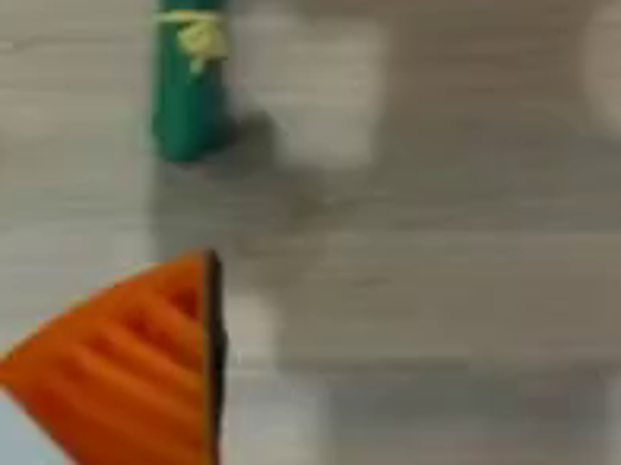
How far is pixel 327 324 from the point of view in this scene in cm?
40.3

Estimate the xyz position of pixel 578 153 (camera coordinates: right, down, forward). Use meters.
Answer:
(0.088, -0.026, 0.393)

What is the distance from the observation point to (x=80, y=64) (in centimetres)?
39.1

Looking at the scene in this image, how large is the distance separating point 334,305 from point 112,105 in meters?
0.10

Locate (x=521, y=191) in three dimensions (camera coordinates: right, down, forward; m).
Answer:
(0.070, -0.014, 0.395)

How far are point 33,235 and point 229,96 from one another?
85 mm

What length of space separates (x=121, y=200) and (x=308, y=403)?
97 mm

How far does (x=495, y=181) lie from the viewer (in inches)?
15.55

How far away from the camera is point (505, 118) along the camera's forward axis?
1.286 ft

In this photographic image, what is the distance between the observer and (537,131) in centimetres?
39.3

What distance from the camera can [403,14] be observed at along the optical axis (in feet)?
1.27

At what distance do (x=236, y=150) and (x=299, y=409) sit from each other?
9.4cm

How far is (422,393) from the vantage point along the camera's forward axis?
406 mm

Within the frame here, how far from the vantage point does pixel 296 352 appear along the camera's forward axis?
0.40 metres

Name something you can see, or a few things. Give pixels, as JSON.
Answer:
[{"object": "yellowish band", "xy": [191, 42]}]
